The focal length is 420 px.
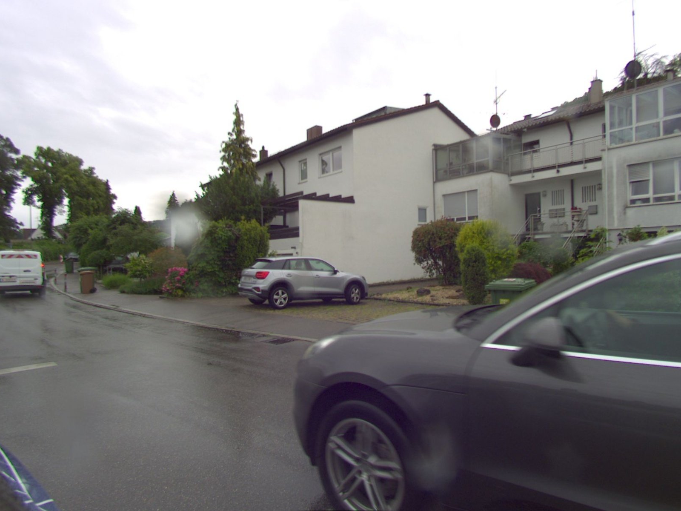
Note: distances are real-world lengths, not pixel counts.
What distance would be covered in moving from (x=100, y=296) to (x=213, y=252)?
5342 millimetres

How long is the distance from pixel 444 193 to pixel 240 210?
11.1 meters

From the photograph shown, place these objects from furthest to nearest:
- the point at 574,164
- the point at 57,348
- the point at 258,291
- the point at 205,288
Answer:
the point at 574,164, the point at 205,288, the point at 258,291, the point at 57,348

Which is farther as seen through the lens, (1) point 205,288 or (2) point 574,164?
(2) point 574,164

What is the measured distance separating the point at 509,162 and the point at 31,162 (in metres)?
85.1

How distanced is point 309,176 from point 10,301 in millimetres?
14197

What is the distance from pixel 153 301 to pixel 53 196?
77218 millimetres

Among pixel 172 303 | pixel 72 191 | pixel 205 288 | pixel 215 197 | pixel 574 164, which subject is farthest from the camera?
pixel 72 191

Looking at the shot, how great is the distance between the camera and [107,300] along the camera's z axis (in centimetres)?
1573

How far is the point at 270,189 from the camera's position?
23097 mm

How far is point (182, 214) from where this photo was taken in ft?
103

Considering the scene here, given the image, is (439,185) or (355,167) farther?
(439,185)

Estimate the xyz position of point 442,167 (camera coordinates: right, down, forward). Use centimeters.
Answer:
(594, -492, 2451)

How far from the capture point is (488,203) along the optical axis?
21182mm

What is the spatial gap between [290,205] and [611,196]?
14478mm

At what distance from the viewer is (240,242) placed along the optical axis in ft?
52.6

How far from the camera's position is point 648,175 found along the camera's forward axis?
628 inches

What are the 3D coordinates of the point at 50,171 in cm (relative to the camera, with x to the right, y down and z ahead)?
(-5351, -1500, 7897)

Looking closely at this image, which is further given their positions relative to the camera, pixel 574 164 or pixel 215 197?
pixel 215 197

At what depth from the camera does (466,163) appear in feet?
73.2

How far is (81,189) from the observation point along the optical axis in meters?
75.0

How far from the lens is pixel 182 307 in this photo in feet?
42.0

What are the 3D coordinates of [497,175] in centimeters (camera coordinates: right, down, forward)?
(797, -394, 2137)
